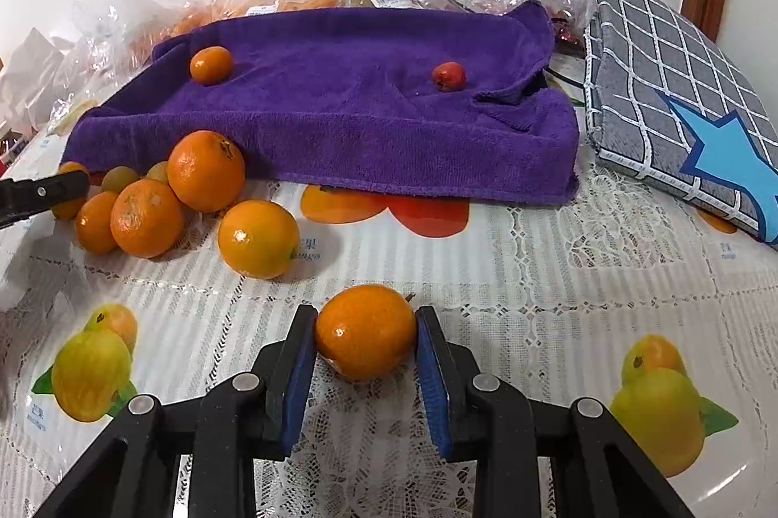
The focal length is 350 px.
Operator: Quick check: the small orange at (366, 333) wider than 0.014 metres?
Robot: yes
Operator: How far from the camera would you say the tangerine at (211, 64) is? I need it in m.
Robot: 0.262 metres from the camera.
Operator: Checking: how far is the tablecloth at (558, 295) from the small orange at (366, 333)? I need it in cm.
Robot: About 8.5 centimetres.
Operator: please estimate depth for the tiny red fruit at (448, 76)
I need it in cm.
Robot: Close to 21.6 centimetres.
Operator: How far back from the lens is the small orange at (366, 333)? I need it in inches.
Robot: Estimated at 4.0 inches.
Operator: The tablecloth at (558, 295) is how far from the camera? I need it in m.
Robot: I'd estimate 0.129 metres.
